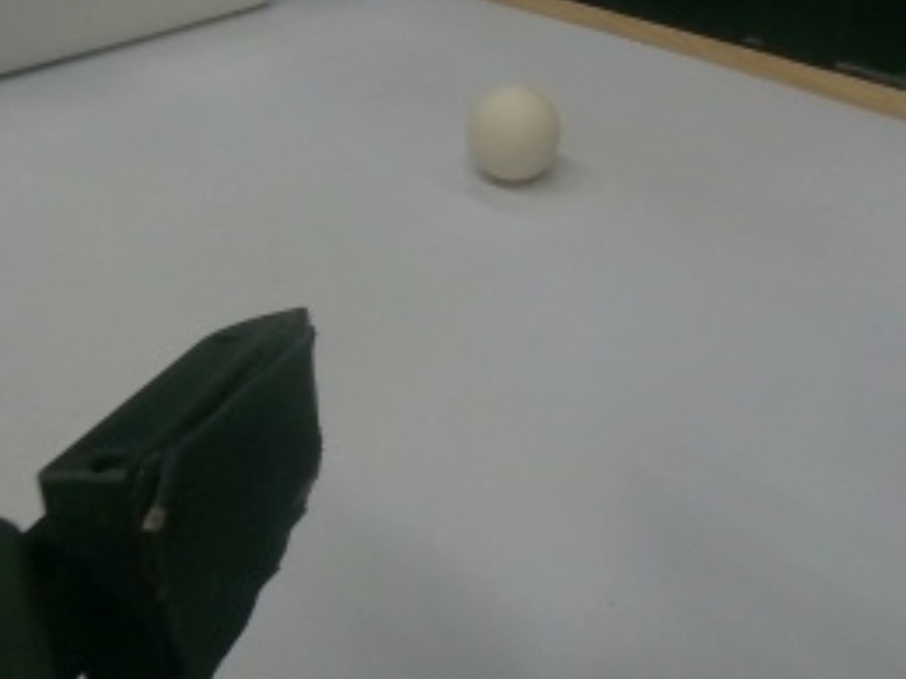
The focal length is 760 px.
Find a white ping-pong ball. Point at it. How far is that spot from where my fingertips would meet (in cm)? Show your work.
Where the fingertips would meet: at (616, 354), depth ≈ 11.2 cm
White ping-pong ball: at (512, 124), depth ≈ 31.4 cm
Forward = object depth − fingertip depth = 31.4 − 11.2 = 20.2 cm
Right of the fingertips ≈ -2.7 cm
Down from the fingertips ≈ -8.3 cm
Distance = √(forward² + right² + down²) = √(20.2² + (-2.7)² + (-8.3)²) = 22.0 cm
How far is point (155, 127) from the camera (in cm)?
36.0
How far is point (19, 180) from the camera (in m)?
0.318
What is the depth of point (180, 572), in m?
0.064
